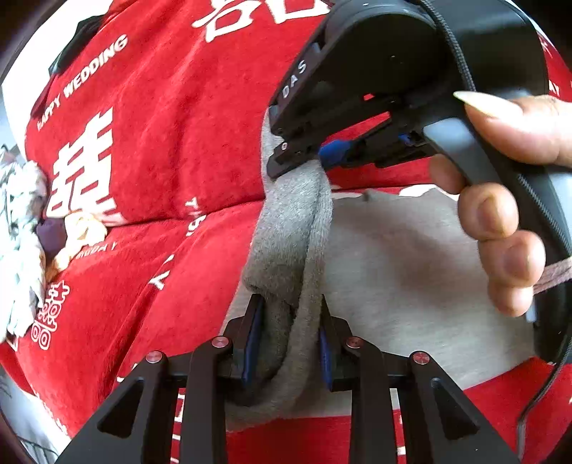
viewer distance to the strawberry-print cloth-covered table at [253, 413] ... not in frame
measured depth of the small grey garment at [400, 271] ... 8.1 inches
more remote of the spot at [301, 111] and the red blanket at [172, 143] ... the red blanket at [172, 143]
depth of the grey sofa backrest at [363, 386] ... not in this picture
